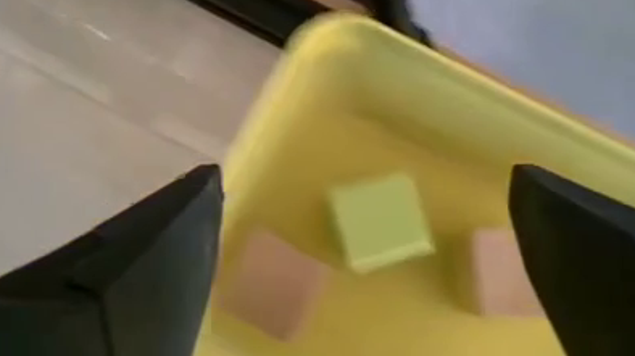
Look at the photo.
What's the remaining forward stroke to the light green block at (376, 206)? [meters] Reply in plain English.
The axial distance from the jaws to the light green block at (376, 206) is 0.065 meters.
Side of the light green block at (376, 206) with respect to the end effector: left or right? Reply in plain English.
For alignment with the light green block at (376, 206), the direction of travel is right.
